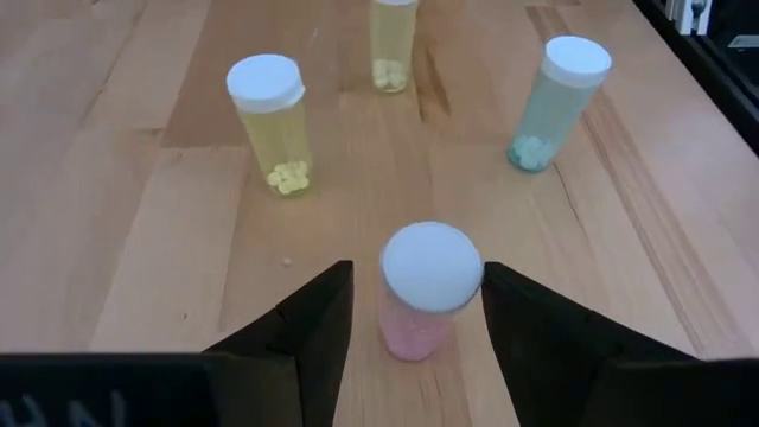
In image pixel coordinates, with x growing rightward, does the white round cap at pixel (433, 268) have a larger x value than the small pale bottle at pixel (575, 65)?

no

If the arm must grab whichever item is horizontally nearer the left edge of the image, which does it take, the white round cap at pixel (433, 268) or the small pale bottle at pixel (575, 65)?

the white round cap

